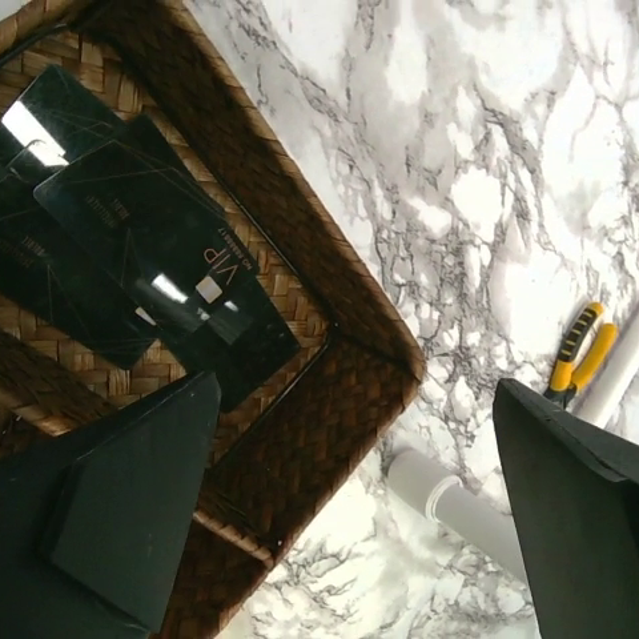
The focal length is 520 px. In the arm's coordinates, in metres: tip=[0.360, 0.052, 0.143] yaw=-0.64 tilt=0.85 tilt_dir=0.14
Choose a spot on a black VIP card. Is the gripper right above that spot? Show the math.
Black VIP card: at (3, 238)
Going straight down, the gripper lands at: (189, 302)
Error right in the image ~ -0.066 m
Error up in the image ~ 0.037 m
Image right, in the arm's axes = (cos(yaw), sin(yaw)) = (cos(-0.64), sin(-0.64)) = (0.802, -0.597)
Image up, in the arm's axes = (-sin(yaw), cos(yaw)) = (0.597, 0.802)
Move = error right * image right + error up * image up = -0.066 * (0.802, -0.597) + 0.037 * (0.597, 0.802) = (-0.031, 0.069) m
New position = tip + move = (0.360, 0.052) + (-0.031, 0.069) = (0.329, 0.121) m
Length of the move = sqrt((-0.031)**2 + 0.069**2) = 0.076 m
Lined up (within 0.02 m)? 0.076 >= 0.02, so no
